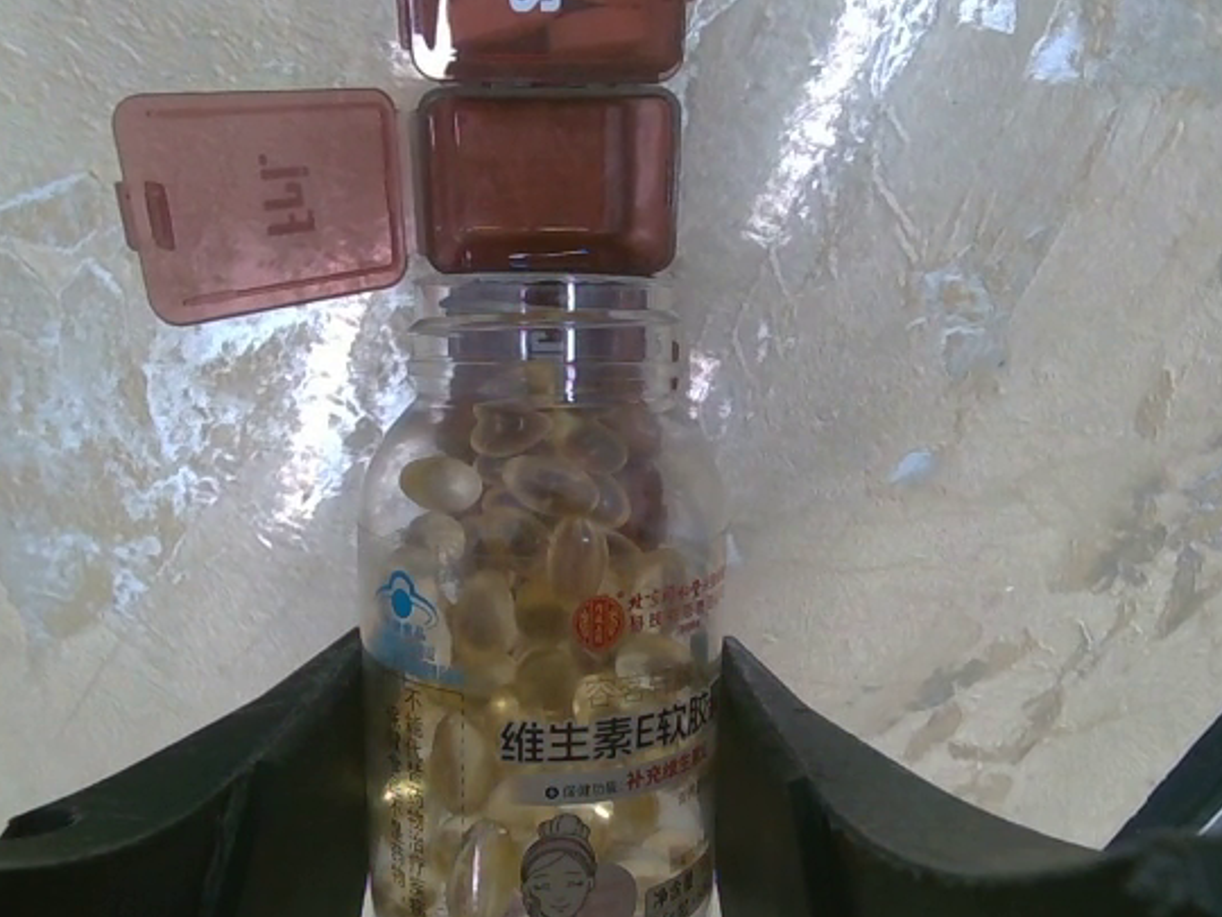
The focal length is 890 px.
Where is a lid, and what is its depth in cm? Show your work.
Location: (564, 14)
Opposite edges: (401, 14), (684, 14)
Apparent size = 684 - 401 = 283 px
Real size ≈ 3.9 cm
Depth = focal length * real size / apparent size = 890 * 3.9 / 283 = 12.3 cm
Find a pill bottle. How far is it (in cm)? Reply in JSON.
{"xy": [544, 562], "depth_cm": 10.5}
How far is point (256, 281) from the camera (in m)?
0.12
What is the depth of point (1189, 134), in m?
0.15
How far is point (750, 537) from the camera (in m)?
0.19
